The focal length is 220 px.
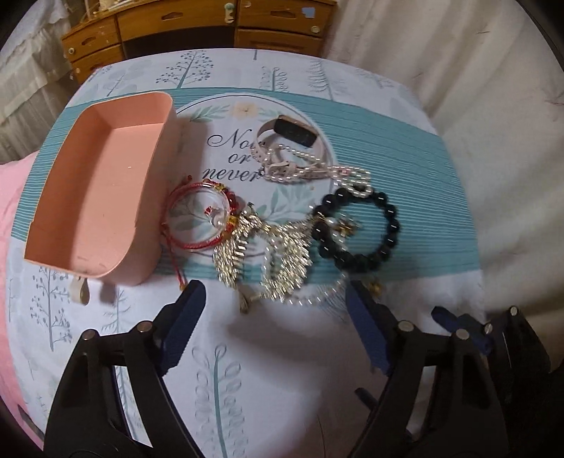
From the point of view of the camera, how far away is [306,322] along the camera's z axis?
15.6 centimetres

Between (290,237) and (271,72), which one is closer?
(290,237)

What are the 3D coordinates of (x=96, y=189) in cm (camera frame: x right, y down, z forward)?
(-18.5, -3.3, 16.4)

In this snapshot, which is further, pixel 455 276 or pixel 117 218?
pixel 455 276

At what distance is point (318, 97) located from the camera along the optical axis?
257mm

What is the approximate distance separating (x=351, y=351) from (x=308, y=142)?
7.92 inches

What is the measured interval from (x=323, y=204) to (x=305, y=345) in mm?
119

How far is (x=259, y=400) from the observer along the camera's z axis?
0.127 meters

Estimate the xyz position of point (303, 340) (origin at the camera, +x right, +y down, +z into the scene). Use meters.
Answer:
(0.021, 0.093, 0.150)

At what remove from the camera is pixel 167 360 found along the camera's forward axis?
0.062 meters

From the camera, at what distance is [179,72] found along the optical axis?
246 mm

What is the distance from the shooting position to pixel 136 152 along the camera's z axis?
0.603 feet

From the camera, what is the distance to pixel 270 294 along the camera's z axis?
0.160 meters

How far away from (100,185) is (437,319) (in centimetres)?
32.3

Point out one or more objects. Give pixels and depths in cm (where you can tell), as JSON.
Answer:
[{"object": "red string bracelet", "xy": [197, 218]}, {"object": "gold leaf necklace", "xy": [282, 254]}, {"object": "empty pink tray", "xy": [158, 197], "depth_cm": 15.3}, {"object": "curtain", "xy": [494, 88]}, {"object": "black bead bracelet", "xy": [356, 229]}, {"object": "wooden dresser", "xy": [197, 25]}]

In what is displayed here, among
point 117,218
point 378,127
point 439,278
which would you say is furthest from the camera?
point 378,127

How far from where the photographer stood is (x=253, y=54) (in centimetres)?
28.5

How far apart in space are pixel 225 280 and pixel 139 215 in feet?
0.260
